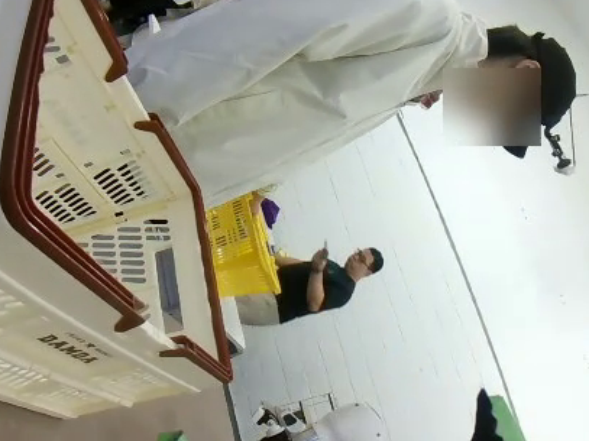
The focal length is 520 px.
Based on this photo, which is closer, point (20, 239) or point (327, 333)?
point (20, 239)

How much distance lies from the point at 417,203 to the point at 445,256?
584 mm

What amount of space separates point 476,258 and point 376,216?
1.005 meters

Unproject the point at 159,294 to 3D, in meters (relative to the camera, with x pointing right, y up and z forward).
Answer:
(-0.155, -0.083, 0.583)

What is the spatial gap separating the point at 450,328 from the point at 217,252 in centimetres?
337.4

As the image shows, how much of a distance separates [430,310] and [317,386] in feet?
3.909

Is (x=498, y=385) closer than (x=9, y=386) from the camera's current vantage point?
No

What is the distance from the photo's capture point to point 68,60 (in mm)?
419

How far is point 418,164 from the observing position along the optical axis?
4.979 m

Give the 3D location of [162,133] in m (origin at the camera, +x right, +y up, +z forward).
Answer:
(-0.139, 0.093, 0.539)

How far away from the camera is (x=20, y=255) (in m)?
0.229

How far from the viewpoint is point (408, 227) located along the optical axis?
475.7cm

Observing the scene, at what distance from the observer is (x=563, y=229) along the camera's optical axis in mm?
4445

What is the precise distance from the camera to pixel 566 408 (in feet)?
12.621

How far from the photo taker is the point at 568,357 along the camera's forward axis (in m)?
4.003

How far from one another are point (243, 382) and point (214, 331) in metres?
4.158

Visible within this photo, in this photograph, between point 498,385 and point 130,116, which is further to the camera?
point 498,385

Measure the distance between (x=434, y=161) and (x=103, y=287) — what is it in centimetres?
494.7

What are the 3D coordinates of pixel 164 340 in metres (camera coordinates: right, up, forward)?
(-0.100, -0.090, 0.383)

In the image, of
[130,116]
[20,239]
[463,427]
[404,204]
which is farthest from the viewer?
[404,204]

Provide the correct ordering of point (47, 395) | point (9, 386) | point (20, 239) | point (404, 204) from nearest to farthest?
point (20, 239) → point (9, 386) → point (47, 395) → point (404, 204)

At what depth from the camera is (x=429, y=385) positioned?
4.175m

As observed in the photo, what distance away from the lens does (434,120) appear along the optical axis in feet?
16.888
